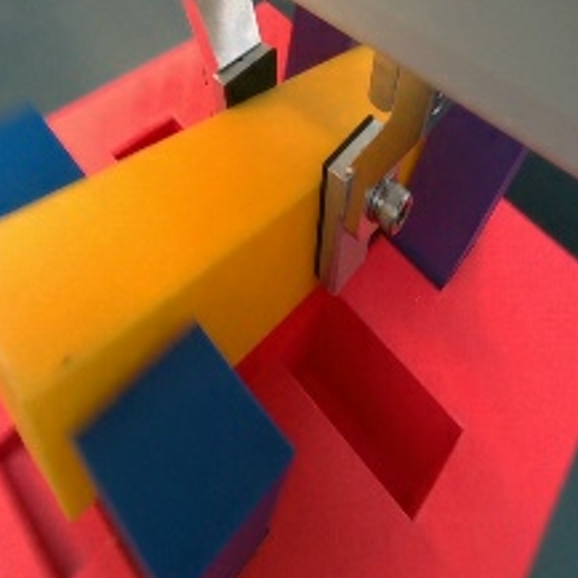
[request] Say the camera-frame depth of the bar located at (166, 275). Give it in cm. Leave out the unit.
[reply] 8.2
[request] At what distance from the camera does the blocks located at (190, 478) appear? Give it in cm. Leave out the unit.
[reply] 7.4
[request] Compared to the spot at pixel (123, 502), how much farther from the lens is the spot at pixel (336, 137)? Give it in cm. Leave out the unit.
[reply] 5.4
